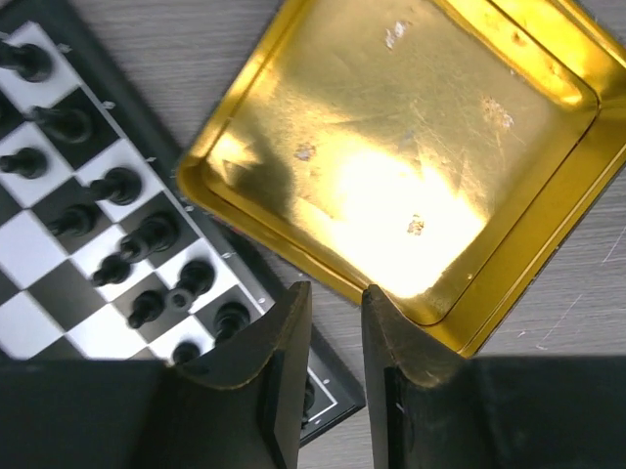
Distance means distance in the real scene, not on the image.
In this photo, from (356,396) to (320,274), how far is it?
0.086 metres

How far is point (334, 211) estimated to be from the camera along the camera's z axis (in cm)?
24.5

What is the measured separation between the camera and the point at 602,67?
0.660 ft

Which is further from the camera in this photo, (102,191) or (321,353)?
(321,353)

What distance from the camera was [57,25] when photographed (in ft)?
0.681

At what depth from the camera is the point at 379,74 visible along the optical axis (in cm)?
22.7

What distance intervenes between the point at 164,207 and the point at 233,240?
3.9cm

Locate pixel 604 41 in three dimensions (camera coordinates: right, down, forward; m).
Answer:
(0.132, -0.088, 0.182)

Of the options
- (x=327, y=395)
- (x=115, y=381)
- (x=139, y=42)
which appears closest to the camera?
(x=115, y=381)

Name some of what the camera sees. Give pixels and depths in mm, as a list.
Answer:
- gold tray [402,147]: 236 mm

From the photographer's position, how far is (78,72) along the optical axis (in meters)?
0.212

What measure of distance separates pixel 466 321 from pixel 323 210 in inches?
3.99

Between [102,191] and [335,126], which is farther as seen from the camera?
[335,126]

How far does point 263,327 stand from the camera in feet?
0.324

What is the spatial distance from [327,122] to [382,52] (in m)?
0.047

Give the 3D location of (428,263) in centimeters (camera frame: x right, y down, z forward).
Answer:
(7.0, 1.7, 25.2)

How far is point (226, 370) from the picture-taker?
7.1 centimetres

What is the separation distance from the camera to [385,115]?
232mm
